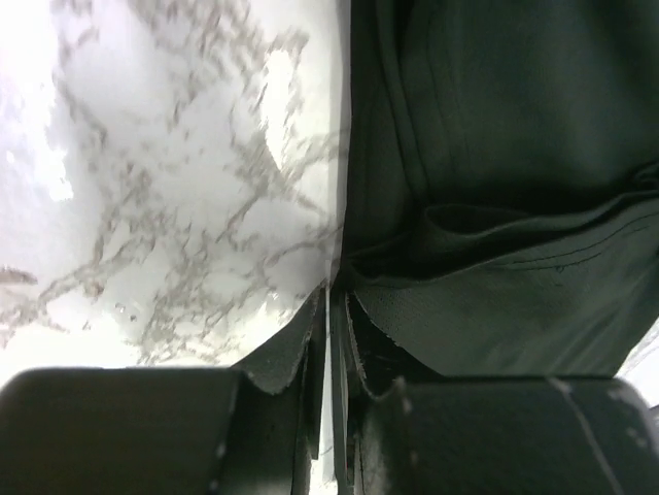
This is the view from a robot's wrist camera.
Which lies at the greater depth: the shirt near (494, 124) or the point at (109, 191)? The shirt near (494, 124)
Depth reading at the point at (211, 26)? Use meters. Around 0.090 metres
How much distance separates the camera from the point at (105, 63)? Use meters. Around 0.087 metres
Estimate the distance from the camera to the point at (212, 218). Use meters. Around 0.117 metres
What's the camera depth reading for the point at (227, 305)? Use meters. Around 0.138 metres
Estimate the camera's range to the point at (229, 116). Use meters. Around 0.103 metres
